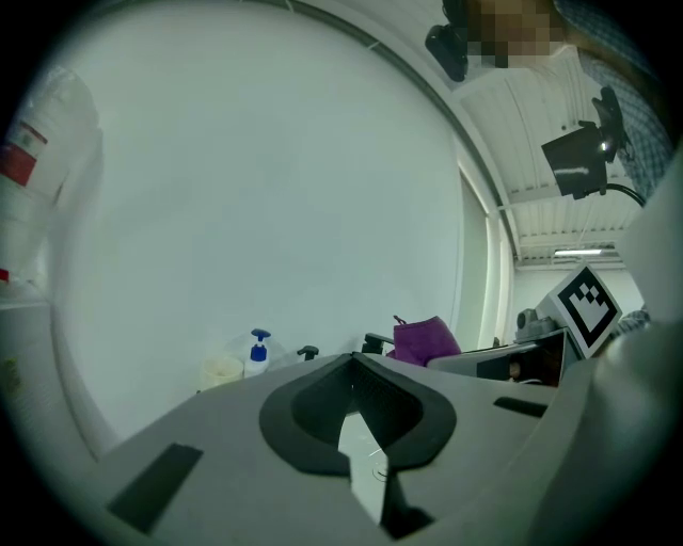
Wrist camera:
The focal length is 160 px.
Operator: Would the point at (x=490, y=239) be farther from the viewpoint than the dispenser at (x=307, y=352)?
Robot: Yes
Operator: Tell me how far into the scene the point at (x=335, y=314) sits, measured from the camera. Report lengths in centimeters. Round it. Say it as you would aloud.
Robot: Forty-two centimetres
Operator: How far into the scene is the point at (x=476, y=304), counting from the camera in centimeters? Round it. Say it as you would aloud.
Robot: One hundred fifty-nine centimetres
